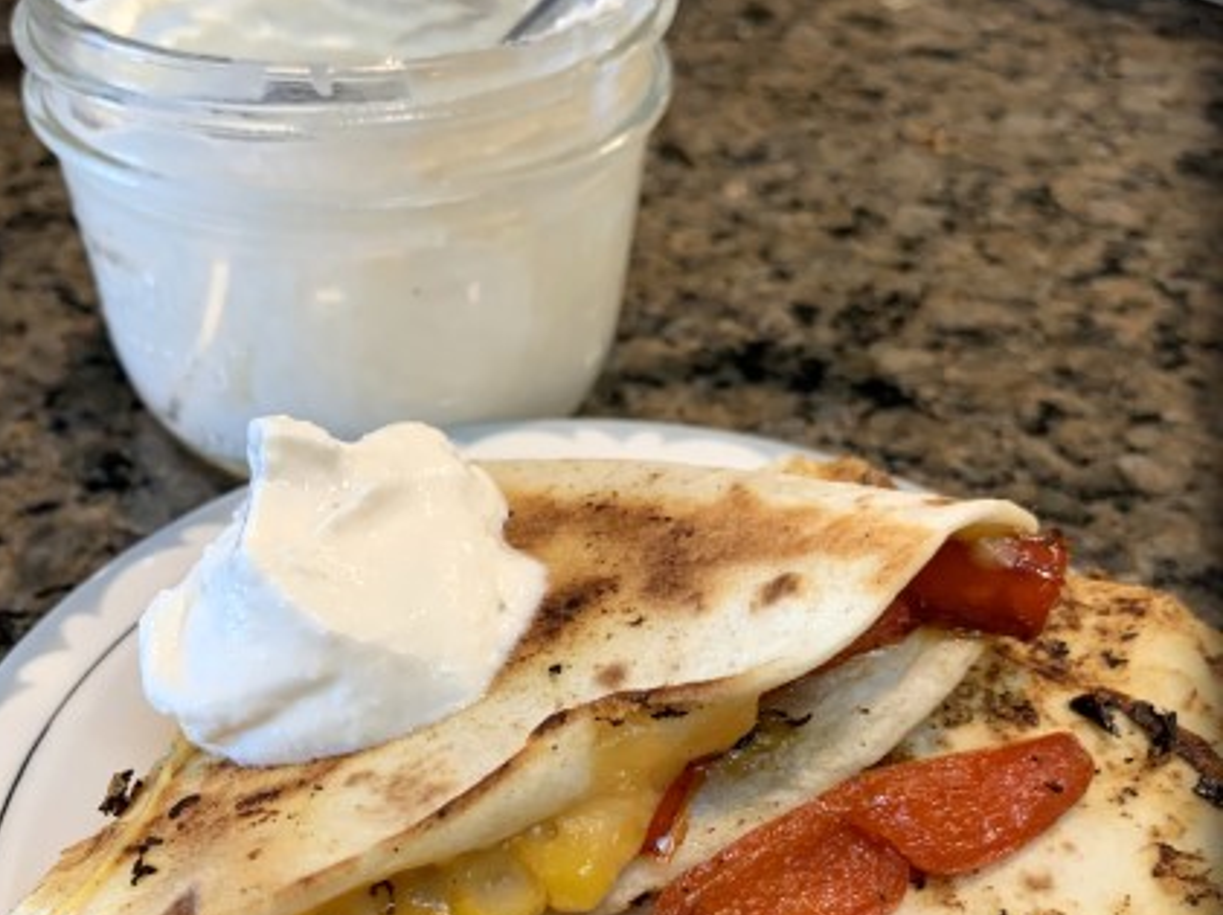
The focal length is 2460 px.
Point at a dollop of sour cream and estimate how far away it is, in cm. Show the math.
Location: (341, 599)
Endpoints: (158, 710), (501, 498)
Apparent size = √((501 - 158)² + (710 - 498)²) = 403 px
True size ≈ 5.3 cm
Depth = focal length · true size / apparent size = 2460 · 5.3 / 403 = 32.4 cm
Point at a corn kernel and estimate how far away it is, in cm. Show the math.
Location: (492, 896)
Endpoints: (445, 884), (544, 907)
Apparent size = √((544 - 445)² + (907 - 884)²) = 102 px
True size ≈ 1.3 cm
Depth = focal length · true size / apparent size = 2460 · 1.3 / 102 = 31.4 cm
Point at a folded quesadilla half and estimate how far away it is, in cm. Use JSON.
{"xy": [501, 768], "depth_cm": 30.8}
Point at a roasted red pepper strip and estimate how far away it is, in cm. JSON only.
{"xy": [864, 849], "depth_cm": 32.2}
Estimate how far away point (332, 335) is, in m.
0.40
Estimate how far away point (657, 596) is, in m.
0.33
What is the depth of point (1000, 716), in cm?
33.8
